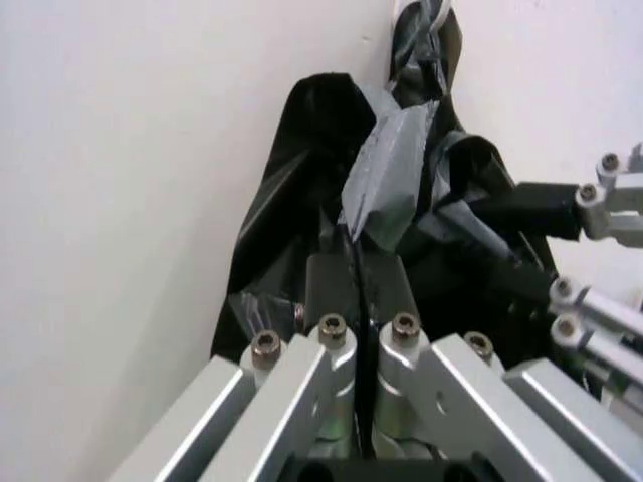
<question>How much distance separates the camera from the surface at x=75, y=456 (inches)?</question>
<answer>around 10.3 inches</answer>
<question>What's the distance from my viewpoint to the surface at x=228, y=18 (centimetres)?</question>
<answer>around 23.5 centimetres</answer>
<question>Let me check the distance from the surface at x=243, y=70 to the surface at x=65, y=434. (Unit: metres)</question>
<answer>around 0.256 metres</answer>
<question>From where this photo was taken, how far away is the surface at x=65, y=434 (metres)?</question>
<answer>around 0.256 metres</answer>
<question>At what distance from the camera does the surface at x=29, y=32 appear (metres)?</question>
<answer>around 0.198 metres</answer>
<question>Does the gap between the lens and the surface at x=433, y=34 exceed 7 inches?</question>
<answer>yes</answer>
